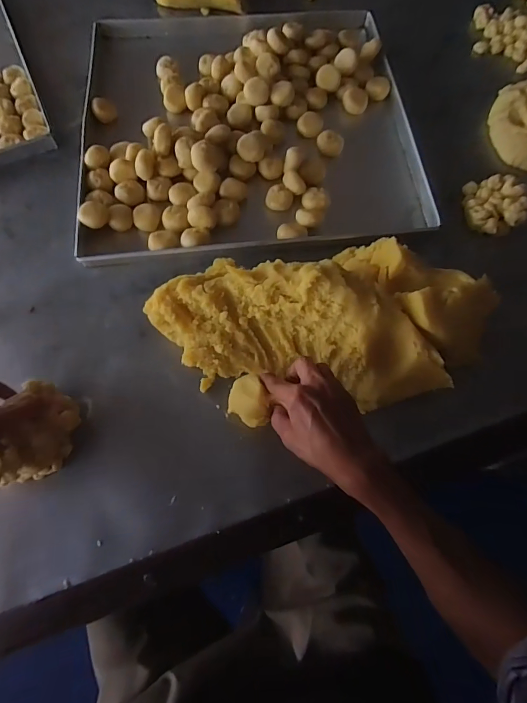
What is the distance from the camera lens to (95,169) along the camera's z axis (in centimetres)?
60.1

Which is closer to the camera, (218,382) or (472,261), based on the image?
(218,382)

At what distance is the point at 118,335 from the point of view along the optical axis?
0.528 metres

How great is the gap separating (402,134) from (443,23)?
0.286 metres

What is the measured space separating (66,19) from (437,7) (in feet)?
2.343

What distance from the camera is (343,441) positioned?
0.369 m

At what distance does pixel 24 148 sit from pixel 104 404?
17.37 inches

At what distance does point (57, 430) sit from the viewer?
0.459m

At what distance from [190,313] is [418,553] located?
341 millimetres

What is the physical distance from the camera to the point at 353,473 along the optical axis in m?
0.362

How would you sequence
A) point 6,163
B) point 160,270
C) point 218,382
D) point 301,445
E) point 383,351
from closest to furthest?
point 301,445, point 383,351, point 218,382, point 160,270, point 6,163

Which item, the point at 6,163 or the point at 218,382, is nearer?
the point at 218,382

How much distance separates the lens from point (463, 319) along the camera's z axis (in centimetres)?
46.7

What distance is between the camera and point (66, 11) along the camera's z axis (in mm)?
800

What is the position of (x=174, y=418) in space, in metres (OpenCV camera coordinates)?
(-0.110, 0.082, 0.495)

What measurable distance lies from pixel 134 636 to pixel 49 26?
1.040m

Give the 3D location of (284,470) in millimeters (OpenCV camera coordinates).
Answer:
(24, 136, 457)

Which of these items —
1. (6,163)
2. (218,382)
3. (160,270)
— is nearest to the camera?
(218,382)

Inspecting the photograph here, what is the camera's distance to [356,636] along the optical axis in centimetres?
47.6

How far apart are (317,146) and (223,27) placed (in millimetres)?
346

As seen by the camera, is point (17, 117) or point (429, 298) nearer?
point (429, 298)

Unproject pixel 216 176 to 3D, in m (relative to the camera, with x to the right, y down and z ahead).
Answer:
(-0.069, -0.261, 0.599)

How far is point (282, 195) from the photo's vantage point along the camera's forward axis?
591 millimetres
